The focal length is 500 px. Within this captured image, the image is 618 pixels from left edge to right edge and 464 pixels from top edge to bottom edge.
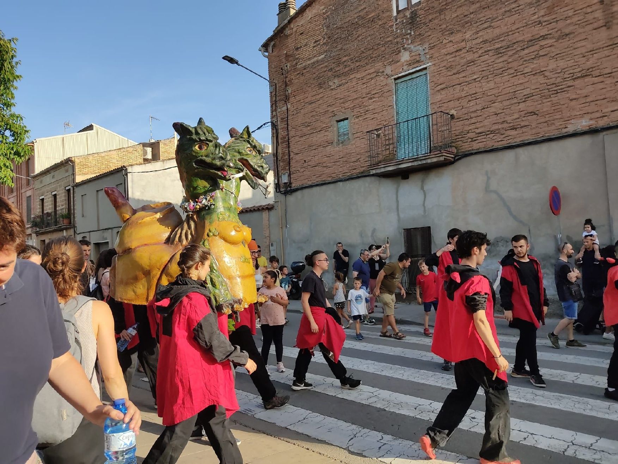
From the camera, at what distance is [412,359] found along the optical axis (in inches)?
285

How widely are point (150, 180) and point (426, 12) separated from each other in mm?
16581

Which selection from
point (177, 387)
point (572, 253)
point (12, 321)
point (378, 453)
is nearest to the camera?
point (12, 321)

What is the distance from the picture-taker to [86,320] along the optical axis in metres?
2.43

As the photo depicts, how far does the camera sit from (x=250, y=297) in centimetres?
461

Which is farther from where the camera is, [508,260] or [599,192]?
[599,192]

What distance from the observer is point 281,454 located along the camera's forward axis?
13.2 ft

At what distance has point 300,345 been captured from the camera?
5742 millimetres

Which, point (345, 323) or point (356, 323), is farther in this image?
point (345, 323)

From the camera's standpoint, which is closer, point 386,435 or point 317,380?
point 386,435

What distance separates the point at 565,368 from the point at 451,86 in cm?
862

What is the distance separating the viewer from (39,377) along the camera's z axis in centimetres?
164

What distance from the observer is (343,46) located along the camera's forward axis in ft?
51.5

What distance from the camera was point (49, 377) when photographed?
1.91 m

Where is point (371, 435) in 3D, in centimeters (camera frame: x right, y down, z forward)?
(54, 177, 437)

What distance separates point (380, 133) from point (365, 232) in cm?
296

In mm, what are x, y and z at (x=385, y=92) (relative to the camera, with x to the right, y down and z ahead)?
(2228, -4047, 14523)

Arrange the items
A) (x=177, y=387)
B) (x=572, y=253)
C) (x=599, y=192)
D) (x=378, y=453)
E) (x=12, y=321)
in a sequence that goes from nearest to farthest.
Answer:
(x=12, y=321), (x=177, y=387), (x=378, y=453), (x=572, y=253), (x=599, y=192)

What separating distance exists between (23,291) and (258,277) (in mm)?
9366

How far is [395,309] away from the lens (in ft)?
41.6

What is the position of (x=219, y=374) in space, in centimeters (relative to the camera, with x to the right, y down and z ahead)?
(-61, 97, 340)

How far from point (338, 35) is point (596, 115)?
8192 millimetres

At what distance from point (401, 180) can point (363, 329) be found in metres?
5.36
